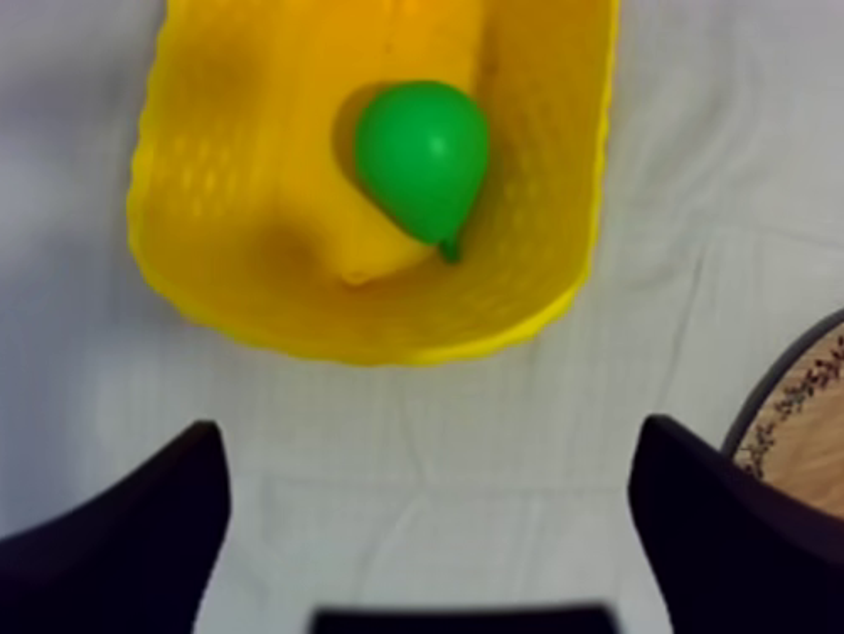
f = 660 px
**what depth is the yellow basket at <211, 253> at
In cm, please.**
~29.4 cm

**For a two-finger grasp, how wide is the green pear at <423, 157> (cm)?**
~6.4 cm

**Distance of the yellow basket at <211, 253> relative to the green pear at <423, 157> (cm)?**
~10.9 cm

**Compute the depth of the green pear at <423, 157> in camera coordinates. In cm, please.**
~29.7 cm

